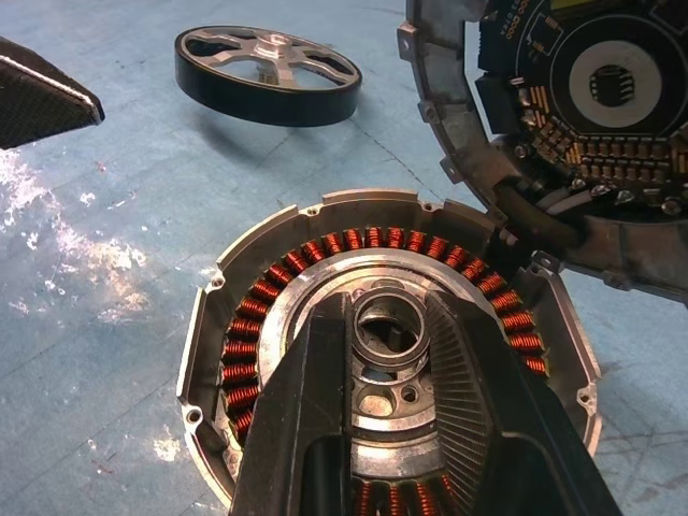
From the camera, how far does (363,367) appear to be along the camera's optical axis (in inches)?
3.96

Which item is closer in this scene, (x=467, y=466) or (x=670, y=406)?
(x=467, y=466)

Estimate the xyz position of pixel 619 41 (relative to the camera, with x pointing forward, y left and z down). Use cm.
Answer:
(7.4, -4.9, -3.8)

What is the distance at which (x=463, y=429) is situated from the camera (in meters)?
0.070

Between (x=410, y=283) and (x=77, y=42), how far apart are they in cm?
28.8

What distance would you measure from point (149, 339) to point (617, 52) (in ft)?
0.465

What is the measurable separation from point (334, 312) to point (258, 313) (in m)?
0.032

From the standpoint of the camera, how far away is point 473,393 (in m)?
0.067

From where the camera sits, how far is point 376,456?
0.297ft

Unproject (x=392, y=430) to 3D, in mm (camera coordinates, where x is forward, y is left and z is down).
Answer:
(92, -12, 37)

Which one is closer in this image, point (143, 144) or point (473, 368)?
point (473, 368)

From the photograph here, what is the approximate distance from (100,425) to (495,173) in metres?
0.129

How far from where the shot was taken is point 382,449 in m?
0.091

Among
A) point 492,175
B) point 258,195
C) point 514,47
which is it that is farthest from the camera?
point 258,195

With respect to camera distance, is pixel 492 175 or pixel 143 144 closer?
pixel 492 175

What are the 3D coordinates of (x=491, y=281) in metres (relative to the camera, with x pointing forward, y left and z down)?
(0.118, -0.043, 0.006)

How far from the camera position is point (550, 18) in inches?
3.19

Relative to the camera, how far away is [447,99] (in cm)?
10.8

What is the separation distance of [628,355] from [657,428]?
0.023m

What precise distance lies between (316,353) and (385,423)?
0.101 feet

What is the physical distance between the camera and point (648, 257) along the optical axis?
0.297 ft

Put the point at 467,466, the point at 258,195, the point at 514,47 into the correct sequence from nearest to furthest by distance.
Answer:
the point at 467,466, the point at 514,47, the point at 258,195

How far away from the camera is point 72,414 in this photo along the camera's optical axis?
0.121m
